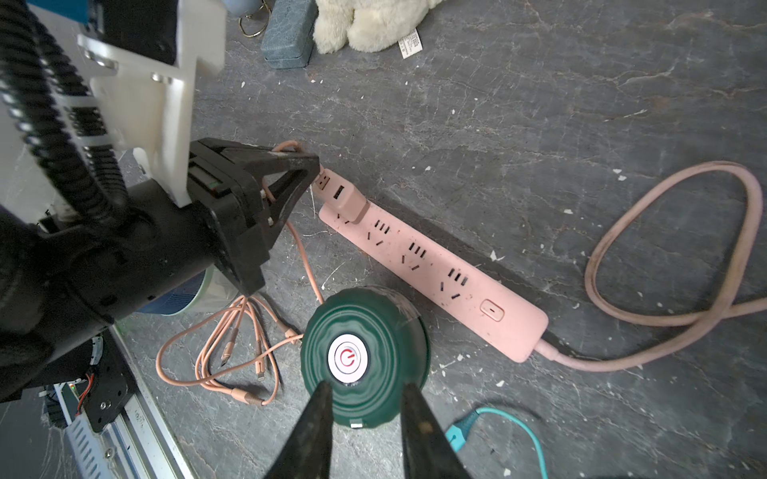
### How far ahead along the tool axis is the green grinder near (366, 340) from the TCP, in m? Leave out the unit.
0.058

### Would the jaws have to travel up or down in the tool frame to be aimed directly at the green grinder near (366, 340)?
down

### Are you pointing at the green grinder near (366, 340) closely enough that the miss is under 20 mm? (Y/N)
N

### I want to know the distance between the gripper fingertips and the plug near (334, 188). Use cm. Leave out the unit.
17.5

